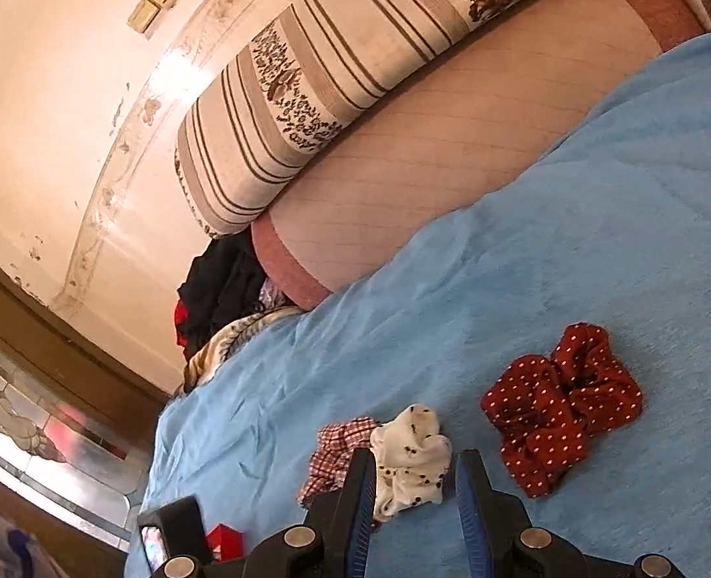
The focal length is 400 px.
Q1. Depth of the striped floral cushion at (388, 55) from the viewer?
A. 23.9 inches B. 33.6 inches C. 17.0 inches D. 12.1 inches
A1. C

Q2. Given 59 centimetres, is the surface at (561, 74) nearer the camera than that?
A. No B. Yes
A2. B

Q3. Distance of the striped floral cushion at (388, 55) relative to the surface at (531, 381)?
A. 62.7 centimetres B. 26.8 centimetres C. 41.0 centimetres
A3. C

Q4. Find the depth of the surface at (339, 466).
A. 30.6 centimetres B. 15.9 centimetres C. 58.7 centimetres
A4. A

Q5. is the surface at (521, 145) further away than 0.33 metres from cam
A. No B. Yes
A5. B

